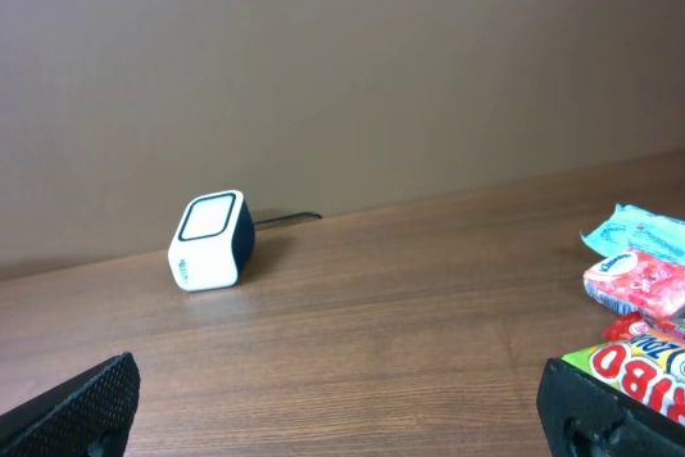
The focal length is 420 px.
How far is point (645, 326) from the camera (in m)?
0.295
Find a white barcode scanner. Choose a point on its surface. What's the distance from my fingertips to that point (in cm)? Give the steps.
Where the fingertips would meet: pixel (337, 377), depth ≈ 9.5 cm
White barcode scanner: pixel (212, 243), depth ≈ 51.3 cm
Ahead = object depth - fingertip depth = 51.3 - 9.5 = 41.8 cm
Right of the fingertips ≈ -15.6 cm
Down from the fingertips ≈ -1.2 cm
Distance = sqrt(ahead^2 + right^2 + down^2) = sqrt(41.8^2 + (-15.6)^2 + (-1.2)^2) = 44.6 cm
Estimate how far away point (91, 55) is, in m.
0.565
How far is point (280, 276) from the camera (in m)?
0.523
